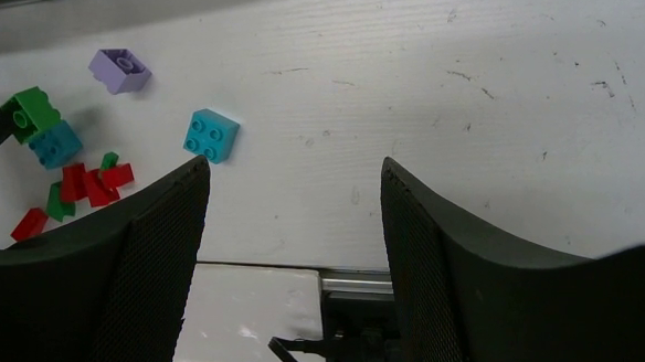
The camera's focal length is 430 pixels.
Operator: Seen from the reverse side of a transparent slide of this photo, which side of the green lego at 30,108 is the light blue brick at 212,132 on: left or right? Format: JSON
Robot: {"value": "left"}
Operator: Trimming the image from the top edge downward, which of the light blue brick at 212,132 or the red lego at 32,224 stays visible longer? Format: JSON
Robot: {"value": "the red lego"}
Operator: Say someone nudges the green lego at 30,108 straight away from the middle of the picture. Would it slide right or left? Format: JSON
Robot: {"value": "left"}
